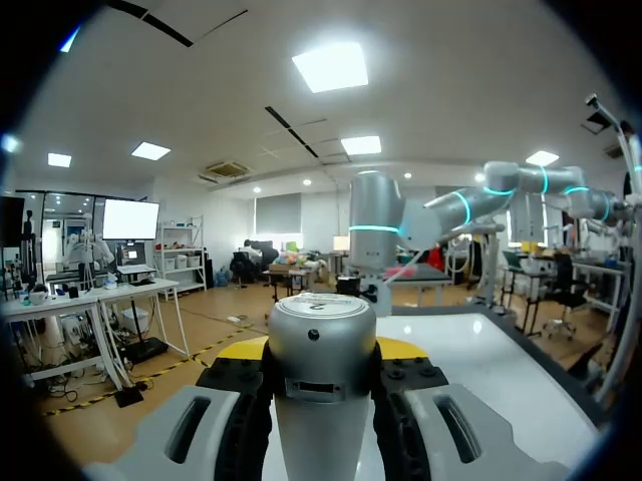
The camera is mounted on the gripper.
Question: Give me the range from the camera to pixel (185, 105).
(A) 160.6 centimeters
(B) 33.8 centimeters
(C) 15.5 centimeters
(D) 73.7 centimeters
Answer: (A)

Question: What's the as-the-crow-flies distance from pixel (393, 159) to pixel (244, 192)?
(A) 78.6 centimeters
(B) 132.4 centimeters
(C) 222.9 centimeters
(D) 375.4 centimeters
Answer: (D)

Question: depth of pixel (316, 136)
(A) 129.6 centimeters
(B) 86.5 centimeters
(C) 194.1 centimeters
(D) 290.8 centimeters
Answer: (D)

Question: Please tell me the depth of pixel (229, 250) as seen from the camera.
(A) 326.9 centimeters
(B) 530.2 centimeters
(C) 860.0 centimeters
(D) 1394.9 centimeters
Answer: (B)

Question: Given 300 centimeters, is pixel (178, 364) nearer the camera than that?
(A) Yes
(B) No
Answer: (A)

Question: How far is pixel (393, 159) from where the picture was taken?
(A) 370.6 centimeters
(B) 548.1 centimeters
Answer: (A)

